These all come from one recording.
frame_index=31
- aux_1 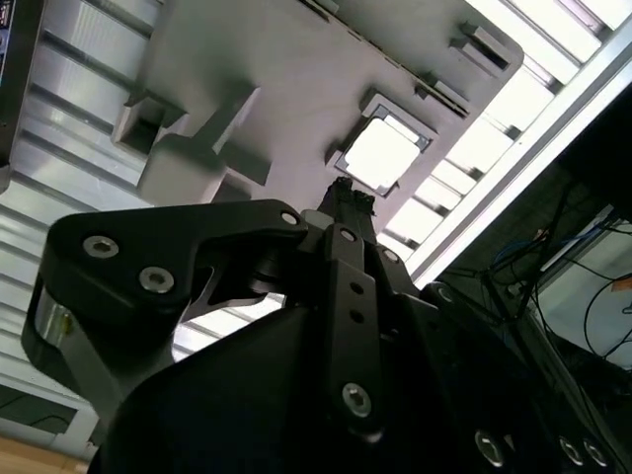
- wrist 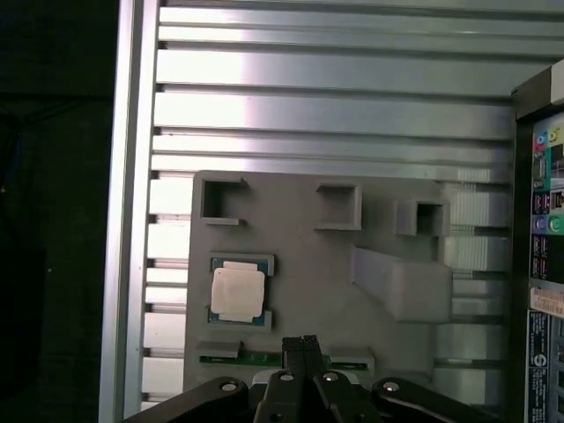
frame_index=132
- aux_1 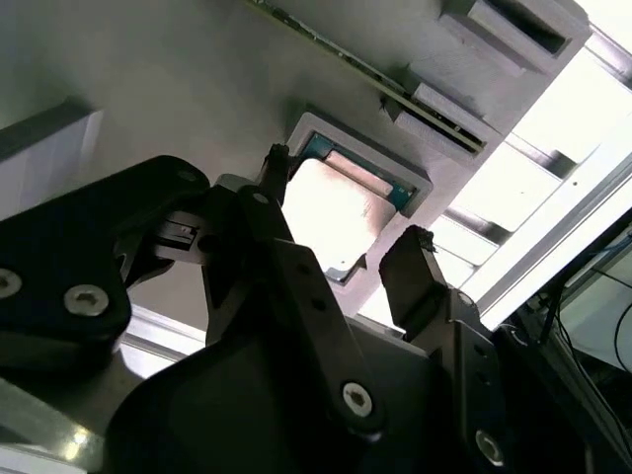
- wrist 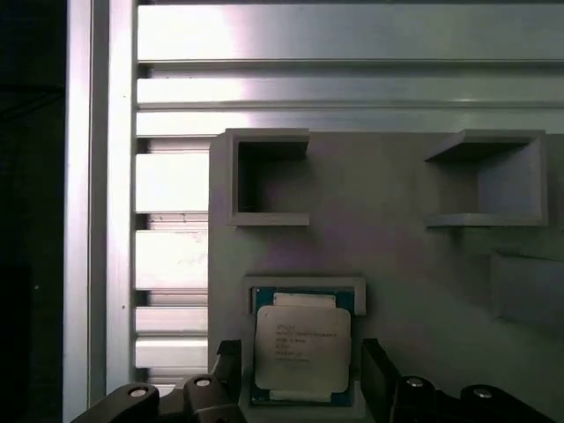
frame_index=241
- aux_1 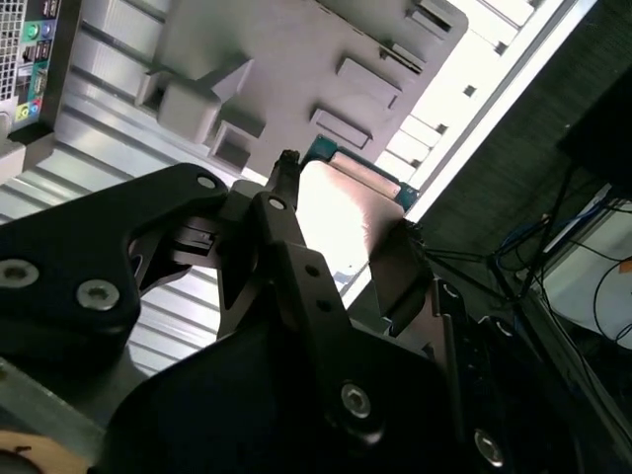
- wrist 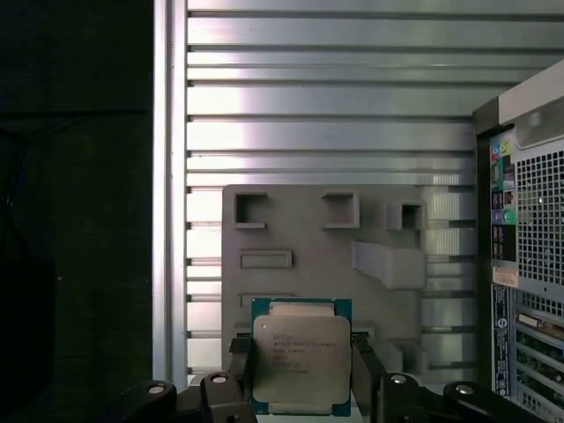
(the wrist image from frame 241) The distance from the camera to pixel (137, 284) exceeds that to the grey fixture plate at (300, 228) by 0.826m.
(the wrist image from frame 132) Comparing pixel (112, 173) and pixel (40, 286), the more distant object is pixel (40, 286).
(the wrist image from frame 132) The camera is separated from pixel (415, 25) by 0.185m.
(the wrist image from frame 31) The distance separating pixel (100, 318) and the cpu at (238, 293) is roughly 1.058m.
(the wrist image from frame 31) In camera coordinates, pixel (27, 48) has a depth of 1.158m.
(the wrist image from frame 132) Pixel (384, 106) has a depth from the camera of 0.184m.
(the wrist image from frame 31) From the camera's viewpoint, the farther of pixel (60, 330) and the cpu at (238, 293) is pixel (60, 330).
